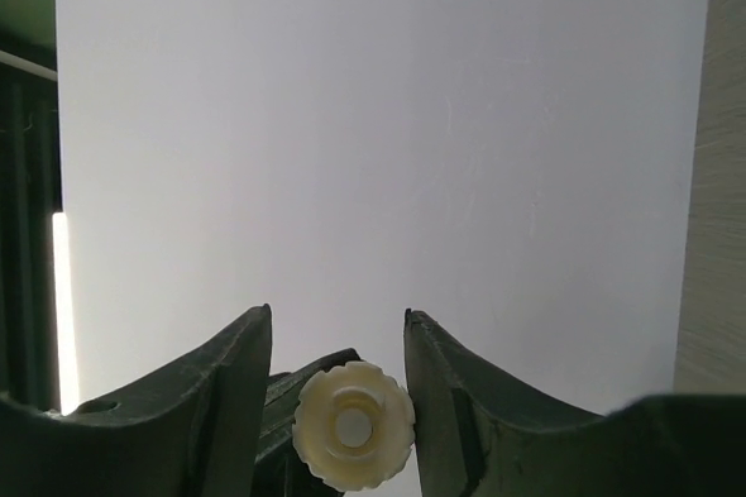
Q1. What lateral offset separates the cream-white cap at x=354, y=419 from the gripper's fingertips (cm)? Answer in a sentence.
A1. The sideways correction needed to align the end effector with the cream-white cap at x=354, y=419 is 0.6 cm right.

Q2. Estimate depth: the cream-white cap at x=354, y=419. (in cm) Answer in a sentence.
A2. Relative to the camera, the cream-white cap at x=354, y=419 sits at a depth of 12.5 cm.

